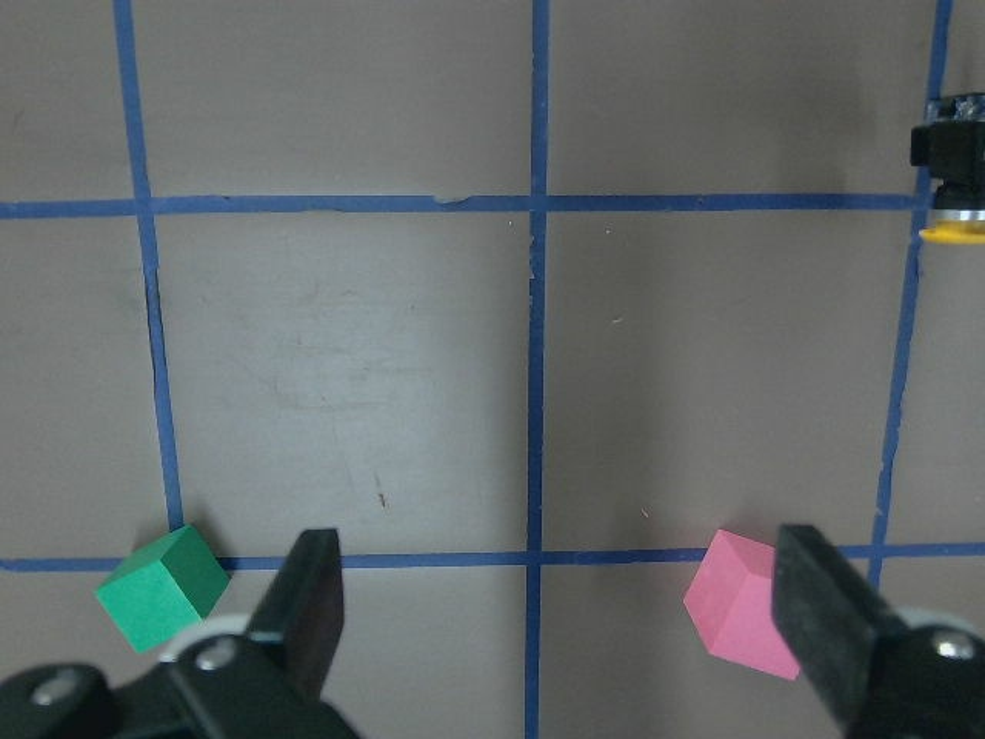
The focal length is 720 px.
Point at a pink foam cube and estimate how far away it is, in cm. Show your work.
Location: (730, 593)
Opposite edges: (719, 530), (748, 665)
Apparent span = √((748 − 719)² + (665 − 530)²) = 138 px
Physical span ≈ 8.6 cm
Distance from the camera = focal length × physical span ÷ apparent span = 720 × 8.6 ÷ 138 = 44.9 cm
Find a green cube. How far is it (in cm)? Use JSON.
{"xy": [170, 584], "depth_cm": 43.3}
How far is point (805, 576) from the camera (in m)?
0.13
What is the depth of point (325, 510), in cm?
48.2
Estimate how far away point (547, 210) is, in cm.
44.3
